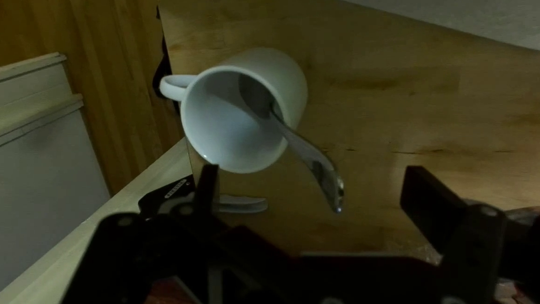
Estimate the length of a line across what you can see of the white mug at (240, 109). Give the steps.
Physical size: about 8.0 cm
Opposite edges: (225, 60), (260, 170)
Apparent size = sqrt((260 - 225)^2 + (170 - 60)^2) = 115 px
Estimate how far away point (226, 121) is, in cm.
29.0
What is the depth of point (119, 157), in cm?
172.0
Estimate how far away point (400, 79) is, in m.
0.28
